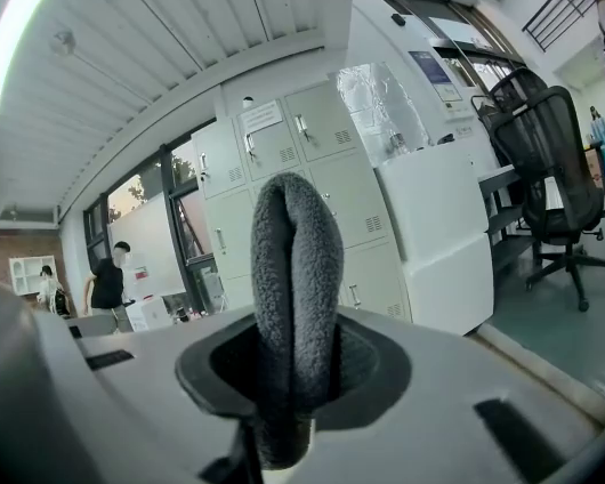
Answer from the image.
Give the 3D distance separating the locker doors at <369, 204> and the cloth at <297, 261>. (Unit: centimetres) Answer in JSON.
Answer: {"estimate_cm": 75.7}
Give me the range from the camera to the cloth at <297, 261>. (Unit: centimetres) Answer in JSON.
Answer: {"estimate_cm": 7.9}
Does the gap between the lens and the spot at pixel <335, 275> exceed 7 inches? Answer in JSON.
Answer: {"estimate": false}
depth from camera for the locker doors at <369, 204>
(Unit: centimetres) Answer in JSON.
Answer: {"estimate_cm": 74.8}
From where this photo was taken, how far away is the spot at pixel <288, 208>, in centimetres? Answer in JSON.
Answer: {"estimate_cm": 8.7}
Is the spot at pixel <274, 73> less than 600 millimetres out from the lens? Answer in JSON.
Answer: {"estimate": false}
